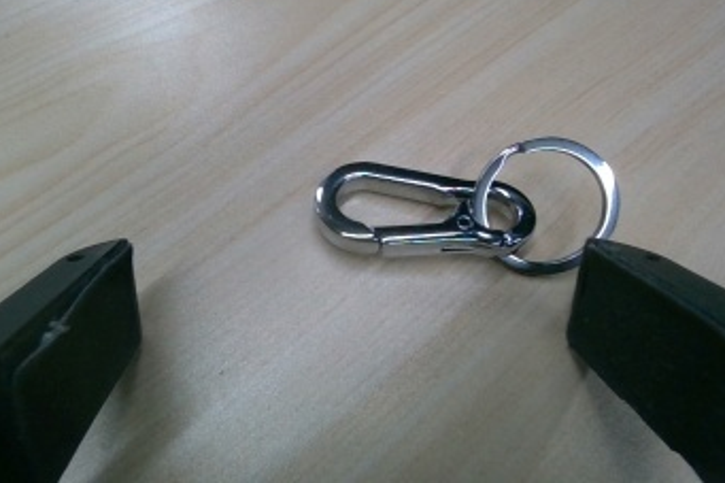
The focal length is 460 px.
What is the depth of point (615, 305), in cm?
7.5
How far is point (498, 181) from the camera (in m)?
0.113
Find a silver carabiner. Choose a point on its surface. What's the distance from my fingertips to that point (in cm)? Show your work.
Where the fingertips would meet: at (347, 258), depth ≈ 11.4 cm
Silver carabiner: at (456, 235), depth ≈ 10.4 cm
Forward = object depth − fingertip depth = 10.4 − 11.4 = -1.0 cm
Right of the fingertips ≈ 2.4 cm
Down from the fingertips ≈ -0.6 cm
Straight-line distance = √(forward² + right² + down²) = √((-1.0)² + 2.4² + (-0.6)²) = 2.7 cm
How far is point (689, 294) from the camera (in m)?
0.064
